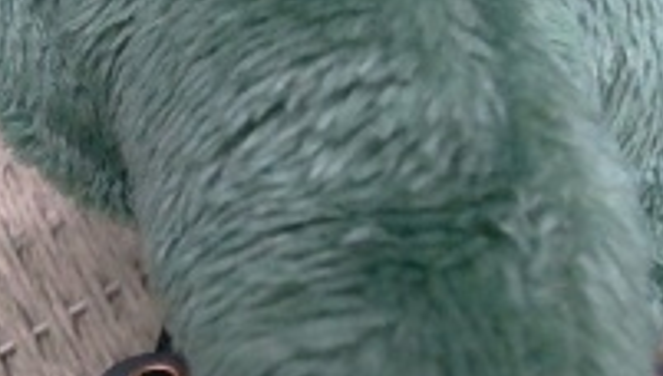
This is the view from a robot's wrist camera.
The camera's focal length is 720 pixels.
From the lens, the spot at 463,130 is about 6 centimeters away.
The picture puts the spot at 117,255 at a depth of 20 centimeters.
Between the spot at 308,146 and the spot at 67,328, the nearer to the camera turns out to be the spot at 308,146.
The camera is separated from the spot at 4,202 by 20 centimeters.
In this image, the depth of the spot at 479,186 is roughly 6 centimeters.
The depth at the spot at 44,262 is 20 centimeters.
